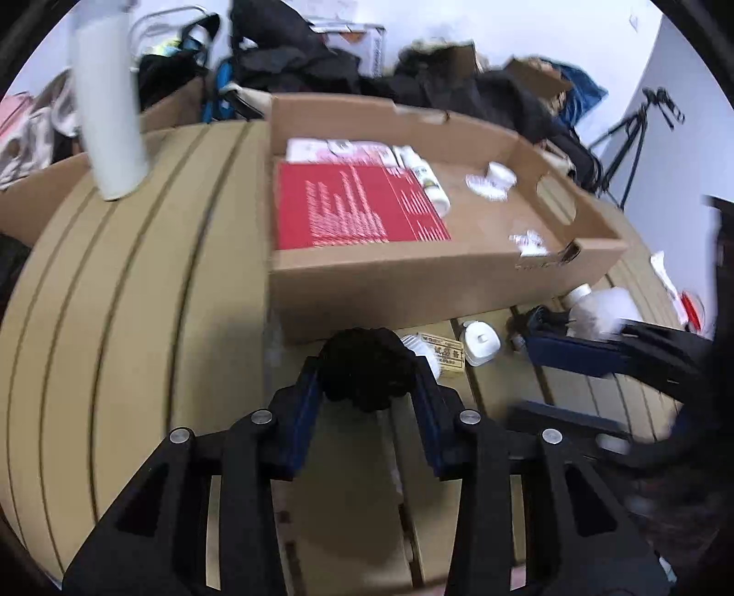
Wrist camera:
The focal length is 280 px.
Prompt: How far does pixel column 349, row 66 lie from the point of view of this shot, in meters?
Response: 0.364 m

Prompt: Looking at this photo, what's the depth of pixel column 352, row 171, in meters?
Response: 0.194 m

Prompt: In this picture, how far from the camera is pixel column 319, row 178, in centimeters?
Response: 18.0 cm

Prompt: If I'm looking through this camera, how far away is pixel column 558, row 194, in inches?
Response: 15.3 in

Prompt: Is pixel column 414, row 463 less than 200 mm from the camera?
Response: yep

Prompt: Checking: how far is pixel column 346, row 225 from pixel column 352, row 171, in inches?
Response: 2.5 in

